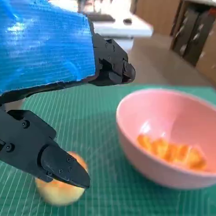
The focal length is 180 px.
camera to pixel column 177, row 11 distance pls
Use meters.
2.895 m

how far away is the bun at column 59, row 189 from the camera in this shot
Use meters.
0.227 m

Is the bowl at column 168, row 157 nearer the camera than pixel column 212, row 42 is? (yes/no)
Yes

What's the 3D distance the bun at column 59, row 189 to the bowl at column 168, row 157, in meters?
0.162 m

